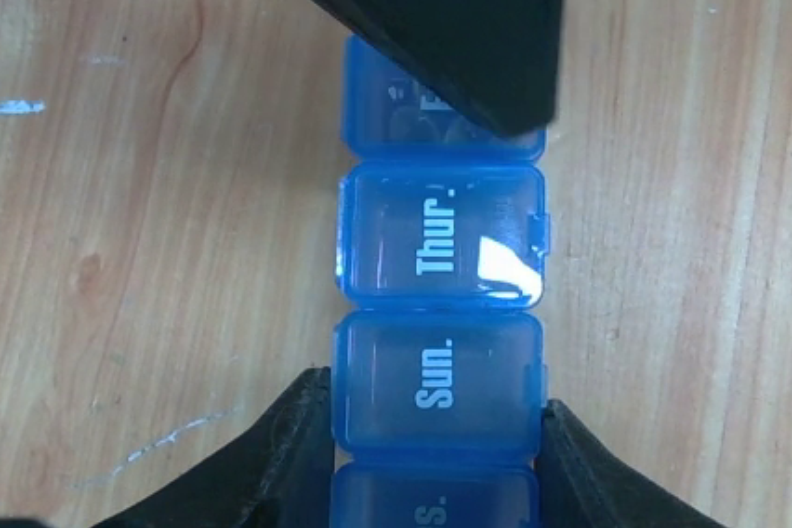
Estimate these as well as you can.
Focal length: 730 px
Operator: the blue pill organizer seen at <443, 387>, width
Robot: 2.7 centimetres
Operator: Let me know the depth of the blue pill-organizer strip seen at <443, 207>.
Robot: 13.6 centimetres
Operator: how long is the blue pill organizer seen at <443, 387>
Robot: 3.9 centimetres
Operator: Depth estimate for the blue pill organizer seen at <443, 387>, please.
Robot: 13.3 centimetres
